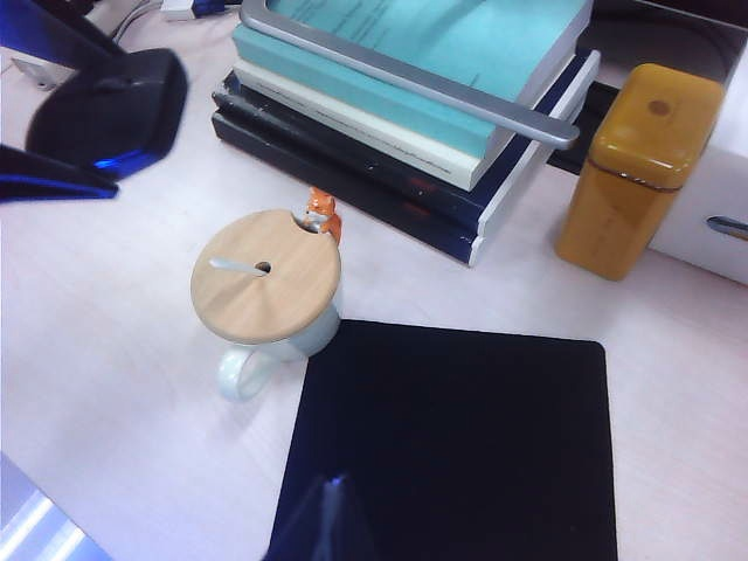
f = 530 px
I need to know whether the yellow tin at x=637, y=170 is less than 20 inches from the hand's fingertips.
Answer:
Yes.
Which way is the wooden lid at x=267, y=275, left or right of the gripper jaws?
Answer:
Left.
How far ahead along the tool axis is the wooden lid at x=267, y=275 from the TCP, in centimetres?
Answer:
24.8 centimetres.
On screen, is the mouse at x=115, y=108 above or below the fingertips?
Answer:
Above.
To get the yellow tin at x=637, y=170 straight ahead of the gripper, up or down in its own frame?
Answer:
Down.
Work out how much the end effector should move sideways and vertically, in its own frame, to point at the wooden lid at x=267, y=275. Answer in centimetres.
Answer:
Left 7.4 centimetres, down 10.6 centimetres.
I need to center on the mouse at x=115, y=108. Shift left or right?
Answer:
Left.
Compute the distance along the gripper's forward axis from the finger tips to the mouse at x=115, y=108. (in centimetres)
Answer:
15.9 centimetres.
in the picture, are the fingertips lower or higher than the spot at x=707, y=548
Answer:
Higher.
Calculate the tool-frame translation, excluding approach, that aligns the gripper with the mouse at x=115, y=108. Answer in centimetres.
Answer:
Left 10.3 centimetres, up 2.7 centimetres.
